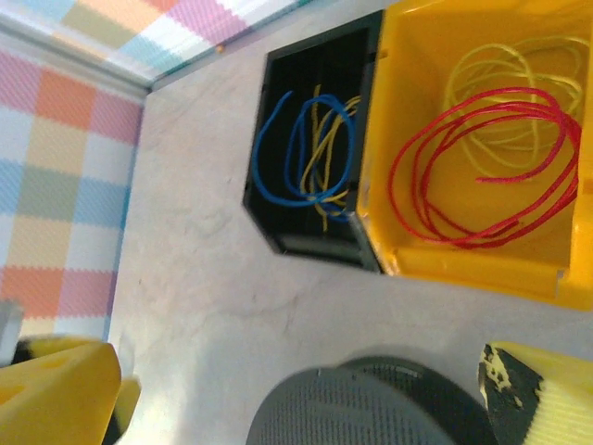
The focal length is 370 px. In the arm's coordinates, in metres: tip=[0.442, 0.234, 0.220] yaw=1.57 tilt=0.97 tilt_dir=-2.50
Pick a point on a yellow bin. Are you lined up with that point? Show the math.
Yellow bin: pixel (482, 269)
Going straight down, the gripper lands at: (500, 335)
Gap right in the image ≈ 0.005 m, ignoring height (the point only appears left of the landing spot because of the viewpoint)
Gap up in the image ≈ 0.039 m
Image right, in the arm's axes = (cos(yaw), sin(yaw)) = (cos(1.57), sin(1.57)) = (0.001, 1.000)
Image up, in the arm's axes = (-sin(yaw), cos(yaw)) = (-1.000, 0.001)
Move = gap right × image right + gap up × image up = 0.005 × (0.001, 1.000) + 0.039 × (-1.000, 0.001) = (-0.039, 0.005) m
Target = tip + move = (0.442, 0.234) + (-0.039, 0.005) = (0.403, 0.239) m
Distance to move = √((-0.039)² + 0.005²) = 0.039 m
Lined up (within 0.02 m)? 0.039 ≥ 0.02, so no
